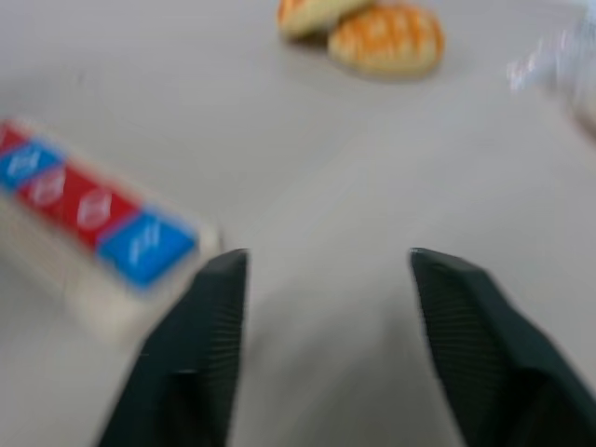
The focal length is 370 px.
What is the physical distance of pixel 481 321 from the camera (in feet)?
0.220

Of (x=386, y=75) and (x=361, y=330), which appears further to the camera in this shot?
(x=386, y=75)

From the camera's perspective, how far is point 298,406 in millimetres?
99

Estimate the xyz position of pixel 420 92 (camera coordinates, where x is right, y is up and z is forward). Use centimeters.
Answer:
(8.6, 8.7, 24.6)

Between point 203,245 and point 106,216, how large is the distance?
0.135ft

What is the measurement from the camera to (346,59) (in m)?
0.270

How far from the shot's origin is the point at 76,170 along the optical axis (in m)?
0.168

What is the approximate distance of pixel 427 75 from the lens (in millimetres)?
261

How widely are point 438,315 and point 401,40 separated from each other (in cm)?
23.4

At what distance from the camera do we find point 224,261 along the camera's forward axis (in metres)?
0.091

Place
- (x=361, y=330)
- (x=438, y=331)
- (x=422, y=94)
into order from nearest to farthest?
(x=438, y=331) → (x=361, y=330) → (x=422, y=94)

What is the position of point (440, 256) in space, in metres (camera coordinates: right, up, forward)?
(0.038, -0.009, 0.094)

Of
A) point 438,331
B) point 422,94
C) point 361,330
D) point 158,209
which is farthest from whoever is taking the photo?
point 422,94

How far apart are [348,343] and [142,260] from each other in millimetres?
79

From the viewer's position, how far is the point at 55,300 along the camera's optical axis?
138mm

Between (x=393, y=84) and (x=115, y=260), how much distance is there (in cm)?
20.9

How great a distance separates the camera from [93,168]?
0.190 meters

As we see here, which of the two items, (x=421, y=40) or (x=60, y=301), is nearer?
(x=60, y=301)

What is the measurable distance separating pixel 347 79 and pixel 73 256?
0.660 feet

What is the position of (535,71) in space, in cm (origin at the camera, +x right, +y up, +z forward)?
(17.9, 11.1, 26.8)

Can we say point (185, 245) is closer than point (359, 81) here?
Yes

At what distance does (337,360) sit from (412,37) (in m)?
0.240

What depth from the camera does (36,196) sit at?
157 millimetres
